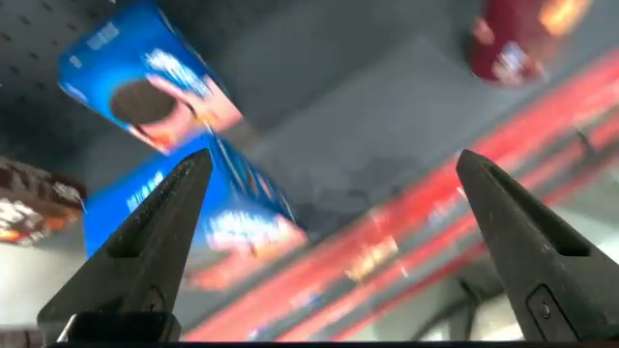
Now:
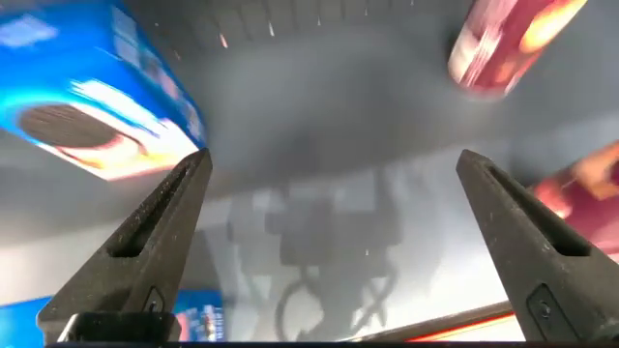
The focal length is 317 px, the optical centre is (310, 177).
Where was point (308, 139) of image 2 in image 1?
[314, 72]
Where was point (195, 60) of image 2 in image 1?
[210, 55]
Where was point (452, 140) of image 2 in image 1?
[426, 28]
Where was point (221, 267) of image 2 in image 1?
[280, 181]
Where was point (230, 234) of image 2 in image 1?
[279, 156]
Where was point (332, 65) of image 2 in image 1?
[314, 16]
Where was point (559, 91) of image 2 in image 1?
out of view
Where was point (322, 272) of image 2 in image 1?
[358, 154]
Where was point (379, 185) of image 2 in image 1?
[380, 80]
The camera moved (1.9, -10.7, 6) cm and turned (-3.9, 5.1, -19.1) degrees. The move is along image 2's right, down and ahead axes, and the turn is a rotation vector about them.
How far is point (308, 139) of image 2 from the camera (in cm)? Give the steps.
In image 1: (314, 72)
Lens distortion: small
Without the rotation = (314, 72) rotated by (3.9, -5.1, 19.1) degrees = (325, 51)
Shift in y = 51 − 139 = -88 px
Pixels from centre = 51 − 177 = -126 px
Depth = (focal length × move down − pixels from centre × move ahead) ÷ shift = (317 × (-10.7) − (-126) × 6) ÷ (-88) = (-3391.9 − (-756)) ÷ (-88) = -2635.9 ÷ (-88) = 30.0 cm
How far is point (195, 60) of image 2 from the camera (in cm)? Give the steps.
In image 1: (210, 55)
Lens distortion: small
Without the rotation = (210, 55) rotated by (3.9, -5.1, 19.1) degrees = (227, -7)
Shift in y = -7 − 60 = -67 px
Pixels from centre = -7 − 177 = -184 px
Depth = (focal length × move down − pixels from centre × move ahead) ÷ shift = (317 × (-10.7) − (-184) × 6) ÷ (-67) = (-3391.9 − (-1104)) ÷ (-67) = -2287.9 ÷ (-67) = 34.1 cm
